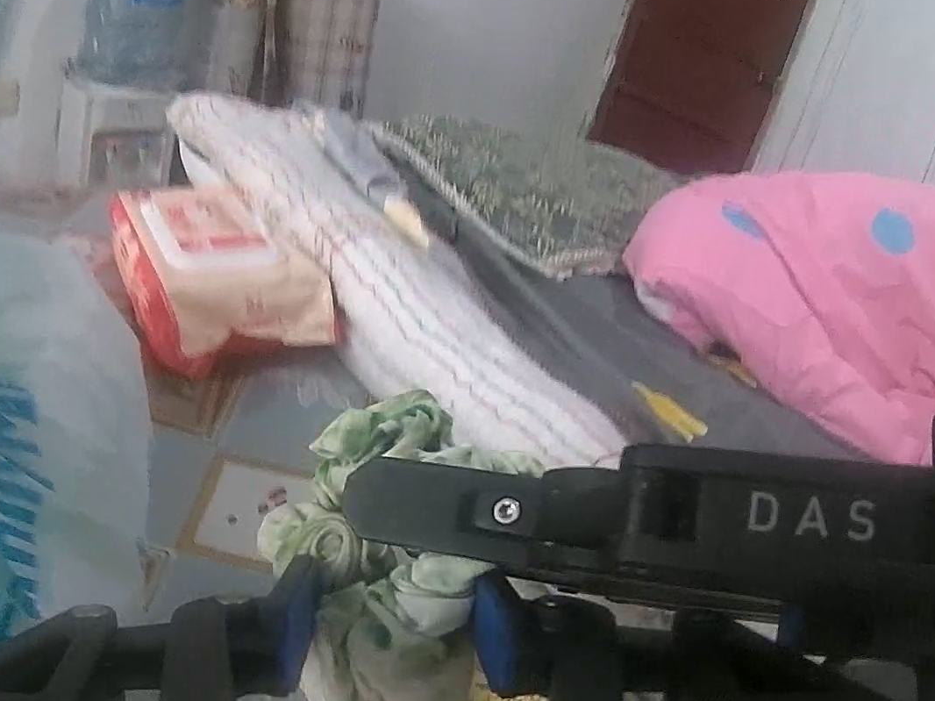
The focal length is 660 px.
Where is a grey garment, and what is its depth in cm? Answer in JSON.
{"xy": [577, 343], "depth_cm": 43.3}
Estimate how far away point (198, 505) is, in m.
0.30
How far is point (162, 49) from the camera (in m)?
1.40
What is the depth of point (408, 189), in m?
0.61
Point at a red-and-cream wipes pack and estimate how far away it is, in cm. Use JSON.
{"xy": [211, 287], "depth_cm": 38.0}
